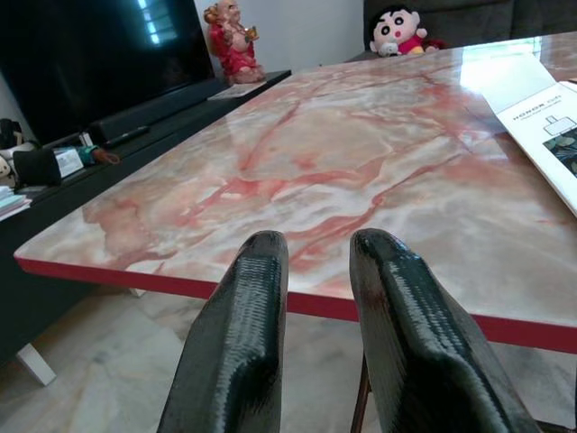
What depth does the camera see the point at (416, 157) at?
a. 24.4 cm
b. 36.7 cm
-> b
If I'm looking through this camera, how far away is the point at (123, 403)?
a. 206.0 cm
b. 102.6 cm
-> b
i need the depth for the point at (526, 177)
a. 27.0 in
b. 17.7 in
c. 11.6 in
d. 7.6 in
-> c
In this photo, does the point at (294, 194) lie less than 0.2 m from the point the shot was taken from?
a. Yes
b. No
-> b
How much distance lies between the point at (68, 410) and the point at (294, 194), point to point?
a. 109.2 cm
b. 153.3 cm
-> a
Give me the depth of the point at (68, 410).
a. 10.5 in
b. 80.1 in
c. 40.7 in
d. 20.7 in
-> c
